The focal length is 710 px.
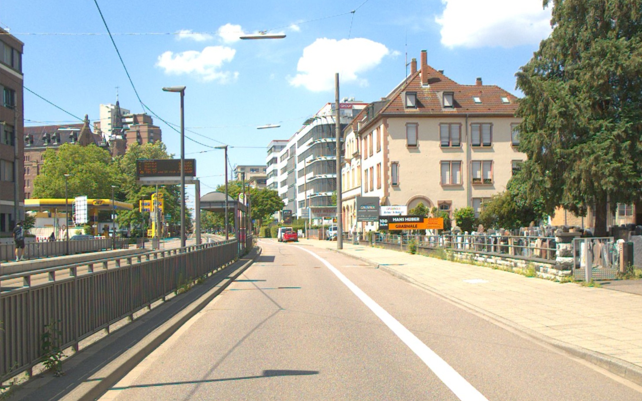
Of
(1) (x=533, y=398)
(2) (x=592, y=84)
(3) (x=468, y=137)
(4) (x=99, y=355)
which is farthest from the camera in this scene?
(3) (x=468, y=137)

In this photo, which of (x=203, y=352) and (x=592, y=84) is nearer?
(x=203, y=352)

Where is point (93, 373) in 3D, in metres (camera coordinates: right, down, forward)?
(-2.21, 1.61, 6.86)

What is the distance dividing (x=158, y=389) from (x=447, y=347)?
4.03 m

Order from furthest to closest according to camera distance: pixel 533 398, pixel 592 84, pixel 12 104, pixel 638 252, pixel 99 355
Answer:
pixel 12 104 → pixel 592 84 → pixel 638 252 → pixel 99 355 → pixel 533 398

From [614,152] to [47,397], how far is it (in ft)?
75.1

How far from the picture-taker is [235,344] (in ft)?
30.3

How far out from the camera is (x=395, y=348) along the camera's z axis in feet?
29.4

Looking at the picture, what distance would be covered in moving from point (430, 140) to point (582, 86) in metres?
40.6

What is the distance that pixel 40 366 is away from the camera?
692 cm

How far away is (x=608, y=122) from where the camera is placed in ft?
83.7

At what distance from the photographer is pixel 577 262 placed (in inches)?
680

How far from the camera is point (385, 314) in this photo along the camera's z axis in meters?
12.5

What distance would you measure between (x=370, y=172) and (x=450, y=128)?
974 centimetres

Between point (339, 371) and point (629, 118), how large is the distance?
21154mm

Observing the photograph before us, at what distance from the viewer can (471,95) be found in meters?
68.5

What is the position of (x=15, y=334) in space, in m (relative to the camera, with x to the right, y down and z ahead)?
(-2.71, 1.13, 6.25)

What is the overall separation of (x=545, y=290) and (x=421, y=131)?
51.2 m

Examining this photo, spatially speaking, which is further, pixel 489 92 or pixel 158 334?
pixel 489 92

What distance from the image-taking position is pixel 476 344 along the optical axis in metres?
9.34

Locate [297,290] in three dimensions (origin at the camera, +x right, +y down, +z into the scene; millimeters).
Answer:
(-570, 2141, 17642)

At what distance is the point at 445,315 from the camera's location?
1249 cm
